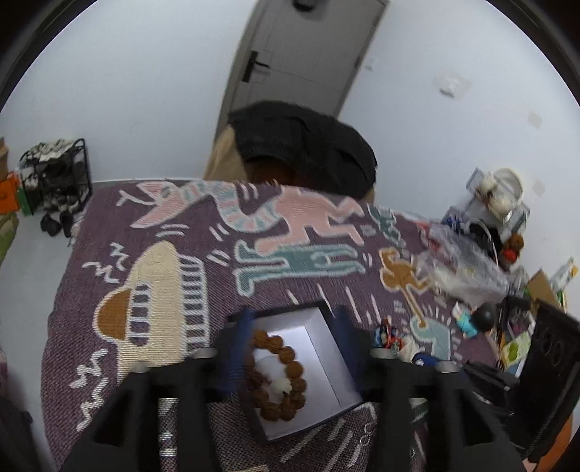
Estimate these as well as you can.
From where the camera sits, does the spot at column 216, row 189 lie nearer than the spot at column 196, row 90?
Yes
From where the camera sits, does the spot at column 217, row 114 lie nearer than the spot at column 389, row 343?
No
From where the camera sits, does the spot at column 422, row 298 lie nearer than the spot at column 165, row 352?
No
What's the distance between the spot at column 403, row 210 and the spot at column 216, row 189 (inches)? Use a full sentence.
The estimated distance from the spot at column 216, row 189 to the spot at column 403, row 210 is 40.3 in.
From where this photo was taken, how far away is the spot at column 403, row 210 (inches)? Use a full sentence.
The z-distance from the camera to the spot at column 403, row 210 is 42.4 in.
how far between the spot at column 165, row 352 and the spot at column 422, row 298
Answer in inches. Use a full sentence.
The distance from the spot at column 165, row 352 to the spot at column 422, row 298 is 16.8 in.
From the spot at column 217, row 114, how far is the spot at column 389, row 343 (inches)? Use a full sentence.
Measured in 3D, the distance from the spot at column 217, row 114 to the spot at column 389, row 343 is 61.8 in.
